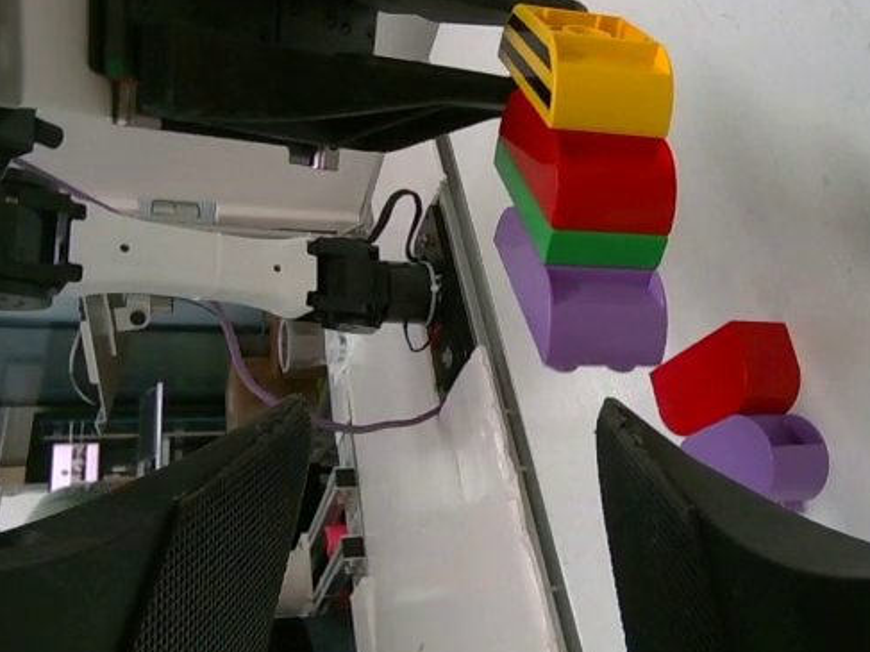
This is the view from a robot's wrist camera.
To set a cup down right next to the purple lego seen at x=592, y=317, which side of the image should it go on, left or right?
right
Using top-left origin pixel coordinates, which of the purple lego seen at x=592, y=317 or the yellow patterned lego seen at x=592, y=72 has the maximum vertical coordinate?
the purple lego
